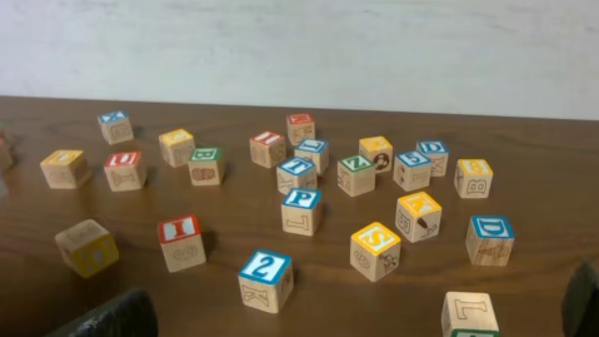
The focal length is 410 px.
If this photo were printed across a two-page spread, which page would the green-lettered cube at (468, 313) be on, right or left?
Right.
Would a person facing the camera need to reach to their right to get the green-lettered cube at (468, 313)?
No.
If the photo were read like a map with north at the top, which of the green-lettered cube at (468, 313) or the yellow-faced cube at (374, 242) would be further south?
The green-lettered cube.
If a gradient fades the image to black at its top edge, which of the green-lettered cube at (468, 313) or the yellow-faced cube at (374, 242) would be dimmed more?
The yellow-faced cube.
